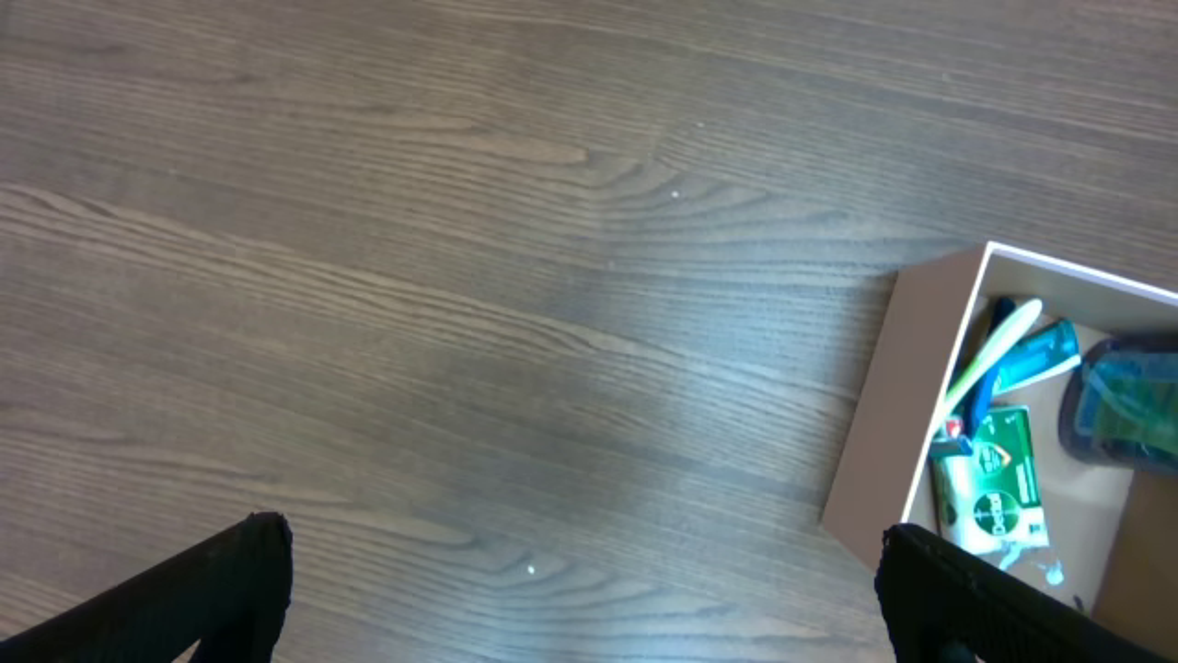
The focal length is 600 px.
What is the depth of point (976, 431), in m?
0.374
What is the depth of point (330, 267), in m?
0.440
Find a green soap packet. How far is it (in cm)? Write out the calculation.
Pixel: (991, 516)
Opposite edges: (978, 431), (997, 549)
Span in pixels = √((997 - 978)² + (549 - 431)²) = 120 px
Real span ≈ 7.5 cm
Depth = focal length × real span / span in pixels = 600 × 7.5 / 120 = 37.5 cm
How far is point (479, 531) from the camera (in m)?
0.424
